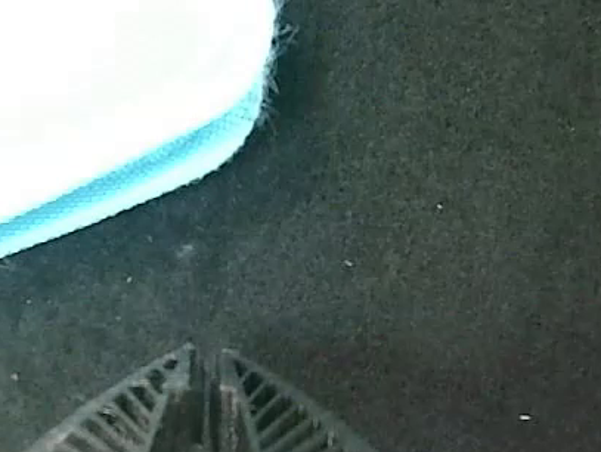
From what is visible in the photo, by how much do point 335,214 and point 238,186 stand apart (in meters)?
0.025

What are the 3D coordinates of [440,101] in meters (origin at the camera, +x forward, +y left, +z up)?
(0.168, -0.034, 0.030)

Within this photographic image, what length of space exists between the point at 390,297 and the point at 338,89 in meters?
0.053

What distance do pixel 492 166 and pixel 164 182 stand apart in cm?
8.1

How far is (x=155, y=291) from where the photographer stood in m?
0.166

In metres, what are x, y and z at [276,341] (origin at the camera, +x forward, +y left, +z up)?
(0.163, 0.006, -0.029)

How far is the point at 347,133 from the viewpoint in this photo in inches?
6.62

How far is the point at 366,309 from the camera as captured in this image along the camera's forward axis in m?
0.164

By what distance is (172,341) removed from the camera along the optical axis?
16.5 cm

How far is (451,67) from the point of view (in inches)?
6.65

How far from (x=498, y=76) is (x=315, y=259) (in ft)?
0.204

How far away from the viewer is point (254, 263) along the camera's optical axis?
0.544ft

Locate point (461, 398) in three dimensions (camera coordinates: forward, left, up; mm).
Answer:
(161, -38, -41)

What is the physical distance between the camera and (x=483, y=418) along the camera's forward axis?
160 millimetres

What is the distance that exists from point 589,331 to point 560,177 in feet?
0.121

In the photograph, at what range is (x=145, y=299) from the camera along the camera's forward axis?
16.6 cm

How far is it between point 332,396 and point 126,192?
0.073 metres

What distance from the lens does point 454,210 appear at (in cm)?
16.5
